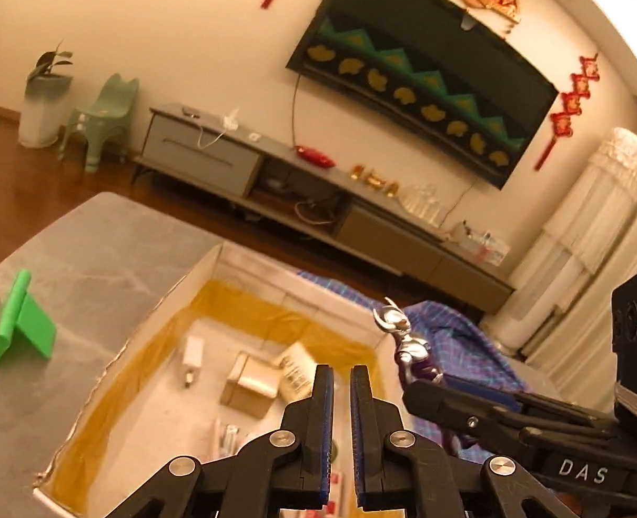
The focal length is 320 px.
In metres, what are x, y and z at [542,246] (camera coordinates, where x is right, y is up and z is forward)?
(1.444, 0.119, 1.753)

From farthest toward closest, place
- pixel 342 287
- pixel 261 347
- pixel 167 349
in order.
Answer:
pixel 342 287 → pixel 261 347 → pixel 167 349

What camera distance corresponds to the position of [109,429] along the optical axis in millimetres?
185

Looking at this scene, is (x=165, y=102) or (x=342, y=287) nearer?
(x=342, y=287)

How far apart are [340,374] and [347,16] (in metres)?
1.69

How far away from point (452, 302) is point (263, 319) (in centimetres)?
179.5

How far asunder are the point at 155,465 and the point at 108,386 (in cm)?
10.9

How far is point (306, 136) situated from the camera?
5.699 ft

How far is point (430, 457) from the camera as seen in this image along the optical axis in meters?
0.06

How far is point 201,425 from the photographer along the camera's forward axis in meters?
0.28

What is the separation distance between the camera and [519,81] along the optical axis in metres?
1.42

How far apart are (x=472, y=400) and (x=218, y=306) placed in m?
0.31

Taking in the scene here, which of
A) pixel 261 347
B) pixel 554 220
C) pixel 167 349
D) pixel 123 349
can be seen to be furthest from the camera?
pixel 554 220

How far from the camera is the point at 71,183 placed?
1326 mm

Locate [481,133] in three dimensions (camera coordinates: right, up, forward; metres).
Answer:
(0.912, 0.742, 1.595)

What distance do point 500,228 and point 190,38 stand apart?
90.08 inches

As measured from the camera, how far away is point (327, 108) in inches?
65.38

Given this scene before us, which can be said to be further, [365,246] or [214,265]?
[365,246]

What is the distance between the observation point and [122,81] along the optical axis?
1449mm

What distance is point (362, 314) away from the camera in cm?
36.4

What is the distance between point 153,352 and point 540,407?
0.953ft

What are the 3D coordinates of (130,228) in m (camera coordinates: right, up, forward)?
(-0.322, 0.058, 0.489)

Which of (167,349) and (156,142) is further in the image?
(156,142)
